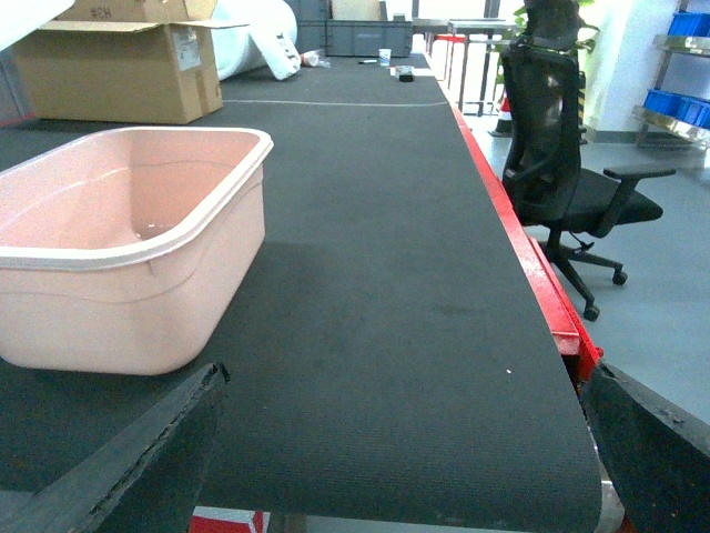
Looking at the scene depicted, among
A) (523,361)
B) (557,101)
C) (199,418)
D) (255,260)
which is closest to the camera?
(199,418)

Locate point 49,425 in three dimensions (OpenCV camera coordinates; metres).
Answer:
(-0.253, 0.122, 0.361)

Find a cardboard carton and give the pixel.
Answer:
[110,67]

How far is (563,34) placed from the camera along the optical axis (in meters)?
1.36

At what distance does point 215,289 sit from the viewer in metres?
0.41

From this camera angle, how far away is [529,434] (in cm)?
35.2

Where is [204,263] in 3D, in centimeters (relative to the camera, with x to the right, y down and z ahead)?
(-13.3, -1.1, 38.0)

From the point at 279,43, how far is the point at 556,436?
2015 mm

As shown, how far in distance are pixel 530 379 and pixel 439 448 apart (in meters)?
0.12

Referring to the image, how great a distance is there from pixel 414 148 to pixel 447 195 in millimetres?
295

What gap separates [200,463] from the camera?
0.09m

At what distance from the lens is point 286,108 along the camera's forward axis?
56.05 inches

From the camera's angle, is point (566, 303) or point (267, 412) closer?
point (267, 412)

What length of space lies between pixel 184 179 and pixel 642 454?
1.960ft

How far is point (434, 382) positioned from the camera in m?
0.40

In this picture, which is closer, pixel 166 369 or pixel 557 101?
pixel 166 369

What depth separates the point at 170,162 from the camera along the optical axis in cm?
57.3

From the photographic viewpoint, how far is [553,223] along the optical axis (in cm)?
171.0

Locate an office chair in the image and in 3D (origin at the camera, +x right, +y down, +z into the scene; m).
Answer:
[567, 168], at (0.735, -0.385, 1.569)
